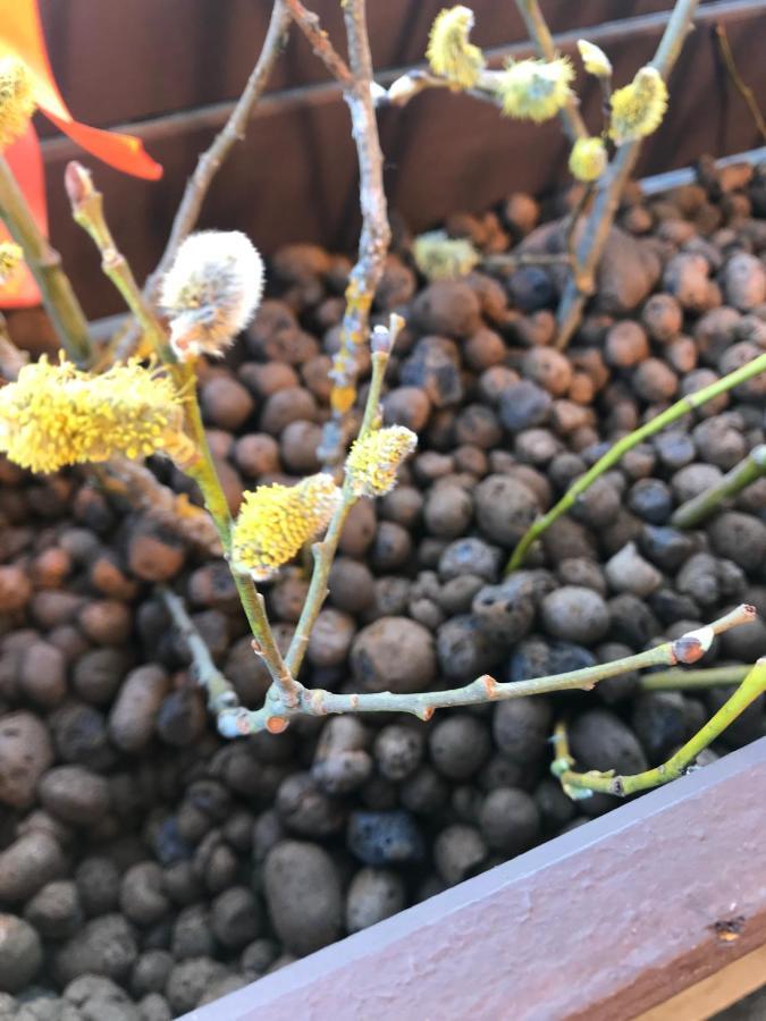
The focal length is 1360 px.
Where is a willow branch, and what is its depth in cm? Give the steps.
Location: (192, 408)
Edge pixels: (74, 163), (296, 699)
Apparent span = √((296 − 74)² + (699 − 163)²) = 580 px
True span ≈ 8.6 cm
Distance from the camera = focal length × true span / apparent span = 1360 × 8.6 / 580 = 20.2 cm
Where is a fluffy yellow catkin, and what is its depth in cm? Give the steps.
Location: (211, 292)
Edge pixels: (186, 360), (234, 230)
Apparent span = √((234 − 186)² + (360 − 230)²) = 139 px
True span ≈ 1.9 cm
Distance from the camera = focal length × true span / apparent span = 1360 × 1.9 / 139 = 18.6 cm
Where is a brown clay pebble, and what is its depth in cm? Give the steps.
Location: (303, 895)
Edge pixels: (291, 841), (314, 950)
Apparent span = √((314 − 291)² + (950 − 841)²) = 111 px
True span ≈ 2.4 cm
Distance from the camera = focal length × true span / apparent span = 1360 × 2.4 / 111 = 29.4 cm
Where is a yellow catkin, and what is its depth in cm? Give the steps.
Location: (280, 523)
Edge pixels: (234, 563), (333, 479)
Apparent span = √((333 − 234)² + (563 − 479)²) = 130 px
True span ≈ 1.9 cm
Distance from the camera = focal length × true span / apparent span = 1360 × 1.9 / 130 = 19.9 cm
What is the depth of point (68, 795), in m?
0.31
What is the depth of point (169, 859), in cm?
31.3
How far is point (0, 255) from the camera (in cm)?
20.9
